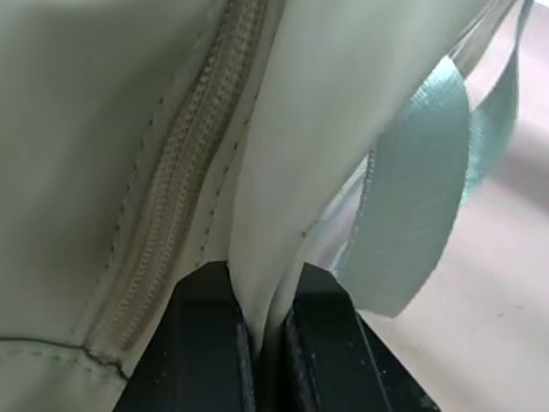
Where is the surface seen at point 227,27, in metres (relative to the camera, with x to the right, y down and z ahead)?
(-0.007, -0.025, 0.088)

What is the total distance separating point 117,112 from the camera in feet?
0.295

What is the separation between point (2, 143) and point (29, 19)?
0.060 feet

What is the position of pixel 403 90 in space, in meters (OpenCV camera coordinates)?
(0.014, -0.013, 0.073)

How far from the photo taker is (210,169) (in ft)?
0.314

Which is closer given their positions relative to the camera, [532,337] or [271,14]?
[271,14]

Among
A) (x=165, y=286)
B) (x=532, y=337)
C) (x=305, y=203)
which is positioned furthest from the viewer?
(x=532, y=337)

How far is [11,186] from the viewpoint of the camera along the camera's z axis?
0.089 meters

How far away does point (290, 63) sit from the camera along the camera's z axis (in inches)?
3.13

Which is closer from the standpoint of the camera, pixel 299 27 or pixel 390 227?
pixel 299 27

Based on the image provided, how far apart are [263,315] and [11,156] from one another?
0.146 feet

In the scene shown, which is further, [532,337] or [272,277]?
[532,337]

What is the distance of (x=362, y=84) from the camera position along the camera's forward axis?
0.074m

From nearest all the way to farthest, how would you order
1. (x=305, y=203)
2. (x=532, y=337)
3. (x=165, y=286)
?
(x=305, y=203) < (x=165, y=286) < (x=532, y=337)

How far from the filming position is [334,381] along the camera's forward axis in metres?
0.065

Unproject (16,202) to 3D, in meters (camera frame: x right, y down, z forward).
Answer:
(-0.039, -0.001, 0.091)

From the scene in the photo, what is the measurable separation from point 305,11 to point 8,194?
50 mm

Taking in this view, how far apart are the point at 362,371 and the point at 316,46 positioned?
0.039 m

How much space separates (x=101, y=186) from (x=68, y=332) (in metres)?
0.027

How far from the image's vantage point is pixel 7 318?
0.324 feet

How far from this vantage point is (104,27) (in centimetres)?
8.2

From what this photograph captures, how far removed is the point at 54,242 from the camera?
9.6 centimetres
